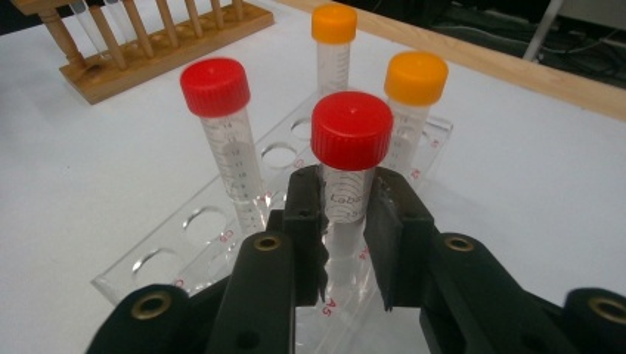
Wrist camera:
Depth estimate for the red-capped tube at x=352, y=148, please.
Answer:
Maybe 2.5in.
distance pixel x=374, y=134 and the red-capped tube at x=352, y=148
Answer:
approx 0.2in
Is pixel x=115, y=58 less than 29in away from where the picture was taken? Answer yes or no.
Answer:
yes
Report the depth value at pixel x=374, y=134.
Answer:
The camera is 2.4in from pixel x=374, y=134.
